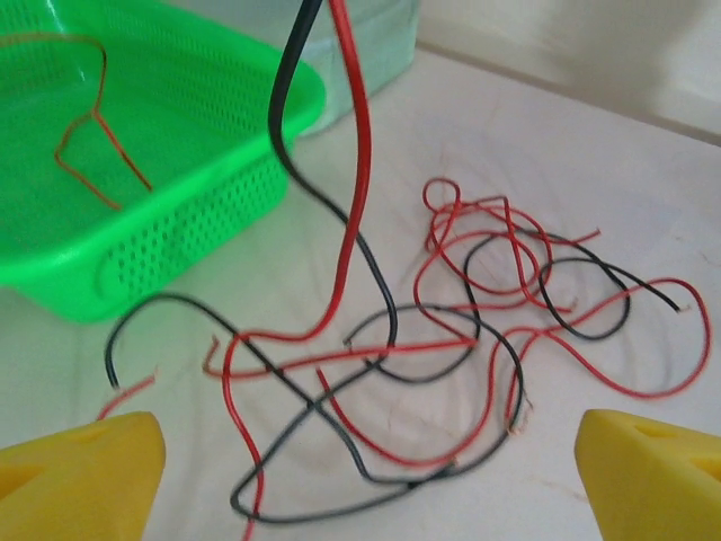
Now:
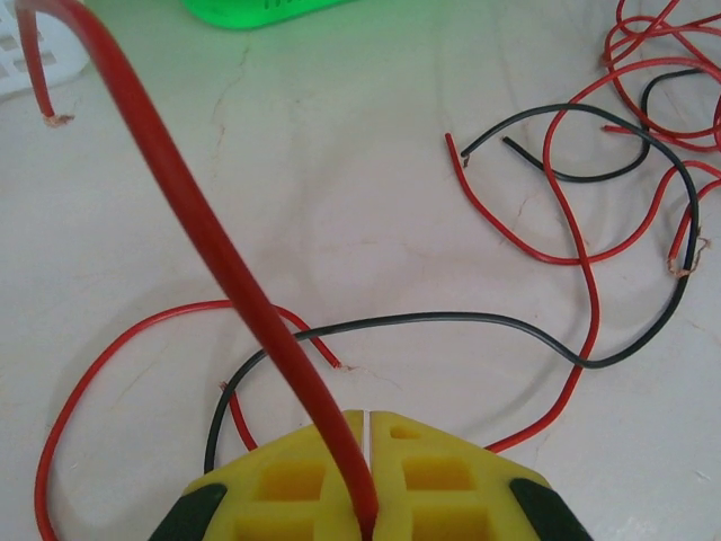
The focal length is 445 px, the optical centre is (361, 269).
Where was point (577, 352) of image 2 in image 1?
out of view
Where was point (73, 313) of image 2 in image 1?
out of view
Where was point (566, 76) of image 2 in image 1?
[399, 273]
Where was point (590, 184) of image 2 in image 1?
[440, 374]
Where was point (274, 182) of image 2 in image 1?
[171, 476]
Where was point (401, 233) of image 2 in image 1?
[294, 488]
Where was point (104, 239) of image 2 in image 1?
out of view
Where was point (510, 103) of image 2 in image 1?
[360, 316]
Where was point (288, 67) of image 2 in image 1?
[164, 344]
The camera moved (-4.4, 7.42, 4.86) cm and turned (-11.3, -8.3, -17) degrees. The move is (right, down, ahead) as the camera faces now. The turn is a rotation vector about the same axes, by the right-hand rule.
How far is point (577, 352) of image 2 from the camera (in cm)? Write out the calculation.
Same point in image 1: out of view, so can't triangulate
Depth ~ 18.4 cm
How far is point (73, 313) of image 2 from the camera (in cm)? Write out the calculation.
Same point in image 1: out of view, so can't triangulate
Depth ~ 17.2 cm
